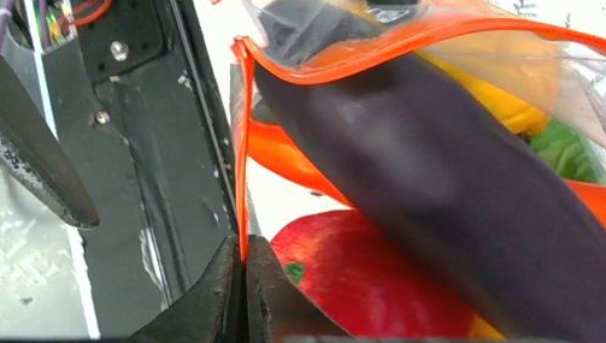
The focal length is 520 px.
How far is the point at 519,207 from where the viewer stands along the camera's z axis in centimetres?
13.0

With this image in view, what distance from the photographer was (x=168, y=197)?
0.373 m

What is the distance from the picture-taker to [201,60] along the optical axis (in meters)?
0.392

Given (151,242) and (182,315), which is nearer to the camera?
(182,315)

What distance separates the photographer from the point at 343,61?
0.118 metres

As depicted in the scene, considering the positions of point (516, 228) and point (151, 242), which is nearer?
point (516, 228)

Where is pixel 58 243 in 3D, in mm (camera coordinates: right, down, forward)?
(-190, 56, 384)

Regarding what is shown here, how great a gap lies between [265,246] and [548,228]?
6.8cm

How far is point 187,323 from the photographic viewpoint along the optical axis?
8.2 centimetres

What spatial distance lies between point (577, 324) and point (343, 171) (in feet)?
0.214

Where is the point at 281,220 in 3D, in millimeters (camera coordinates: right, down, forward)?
(-16, 34, 355)

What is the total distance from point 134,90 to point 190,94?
4.9 centimetres

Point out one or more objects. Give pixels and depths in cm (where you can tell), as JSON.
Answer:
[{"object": "purple eggplant", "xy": [457, 188], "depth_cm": 12.9}, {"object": "yellow-orange pepper", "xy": [504, 70]}, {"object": "red apple", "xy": [353, 279], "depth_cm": 14.9}]

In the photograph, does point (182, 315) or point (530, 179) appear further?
point (530, 179)

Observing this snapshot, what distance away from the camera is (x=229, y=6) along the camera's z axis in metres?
0.396

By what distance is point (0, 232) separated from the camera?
397 millimetres

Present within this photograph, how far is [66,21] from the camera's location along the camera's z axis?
0.427m

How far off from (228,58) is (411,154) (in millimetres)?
281
